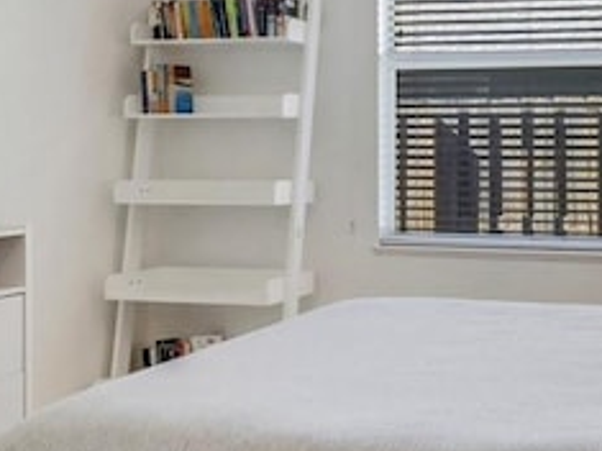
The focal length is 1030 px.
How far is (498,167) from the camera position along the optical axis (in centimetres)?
374

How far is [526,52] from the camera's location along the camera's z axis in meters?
3.67

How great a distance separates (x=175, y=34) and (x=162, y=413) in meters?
2.54

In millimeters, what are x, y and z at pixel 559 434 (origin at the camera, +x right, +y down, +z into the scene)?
(365, 295, 1415)

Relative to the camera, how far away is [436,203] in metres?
3.84

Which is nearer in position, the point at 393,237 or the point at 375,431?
the point at 375,431

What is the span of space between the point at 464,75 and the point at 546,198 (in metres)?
0.55

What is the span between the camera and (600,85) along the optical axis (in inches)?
141

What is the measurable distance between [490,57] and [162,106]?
122cm

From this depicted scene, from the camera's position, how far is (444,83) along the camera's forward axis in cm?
382

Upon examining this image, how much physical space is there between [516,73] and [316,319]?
1.61m

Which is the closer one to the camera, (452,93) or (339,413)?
(339,413)

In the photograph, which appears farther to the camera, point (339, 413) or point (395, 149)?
point (395, 149)

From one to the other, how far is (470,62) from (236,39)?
849mm

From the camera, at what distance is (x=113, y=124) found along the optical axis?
13.0 ft

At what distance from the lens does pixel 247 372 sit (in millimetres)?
1895

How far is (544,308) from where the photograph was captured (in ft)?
8.60

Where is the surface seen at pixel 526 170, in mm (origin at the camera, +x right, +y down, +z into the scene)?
(827, -203, 3702)

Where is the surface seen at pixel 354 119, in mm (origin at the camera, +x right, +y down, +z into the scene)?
(208, -399, 3881)

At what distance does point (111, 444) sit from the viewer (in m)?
1.53

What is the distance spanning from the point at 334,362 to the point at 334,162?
1.98 meters
